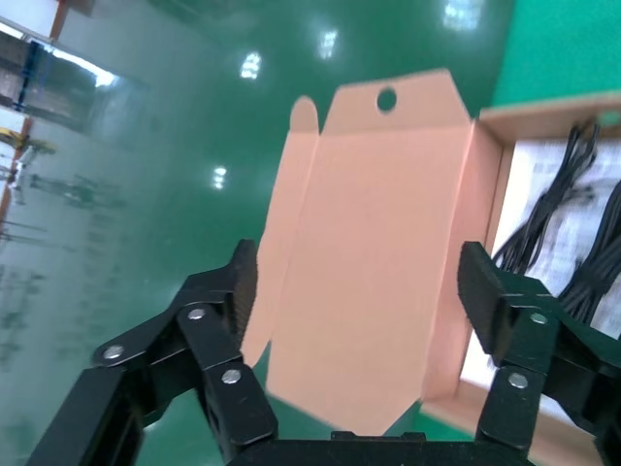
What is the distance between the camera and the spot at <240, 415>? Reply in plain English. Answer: From where the picture was taken, the spot at <240, 415> is about 8.2 cm away.
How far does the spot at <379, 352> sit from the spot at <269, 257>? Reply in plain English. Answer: As the crow flies, the spot at <269, 257> to the spot at <379, 352> is 16.9 cm.
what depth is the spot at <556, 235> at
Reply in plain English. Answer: From the viewpoint of this photo, the spot at <556, 235> is 29.8 cm away.
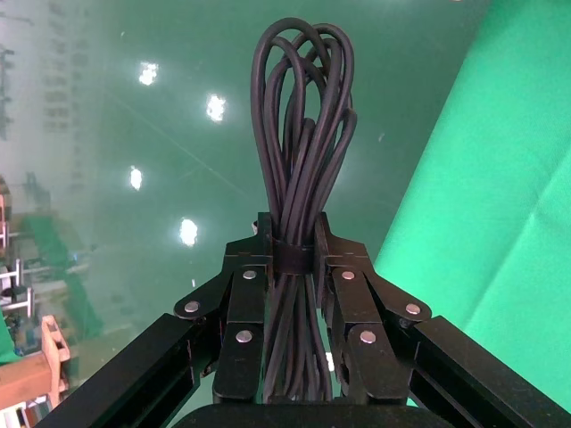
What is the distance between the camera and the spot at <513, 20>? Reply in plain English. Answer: From where the picture was taken, the spot at <513, 20> is about 29.9 cm away.
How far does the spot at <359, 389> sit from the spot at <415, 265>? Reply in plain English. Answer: As the crow flies, the spot at <415, 265> to the spot at <359, 389> is 30.9 cm.
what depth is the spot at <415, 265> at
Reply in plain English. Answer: From the viewpoint of this photo, the spot at <415, 265> is 37.3 cm away.
